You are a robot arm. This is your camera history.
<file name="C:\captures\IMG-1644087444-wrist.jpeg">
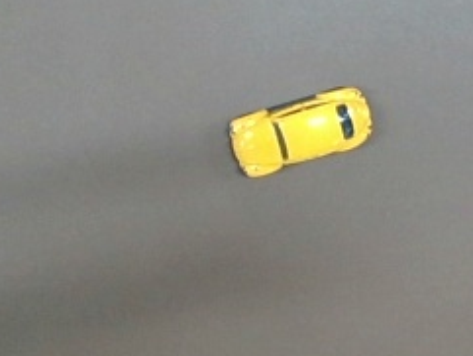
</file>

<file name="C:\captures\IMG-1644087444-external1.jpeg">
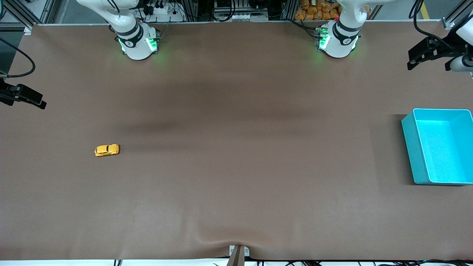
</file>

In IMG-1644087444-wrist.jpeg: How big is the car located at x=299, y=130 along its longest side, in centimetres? Around 11.0 centimetres
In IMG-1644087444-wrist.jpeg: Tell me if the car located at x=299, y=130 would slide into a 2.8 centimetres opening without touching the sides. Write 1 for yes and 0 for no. 0
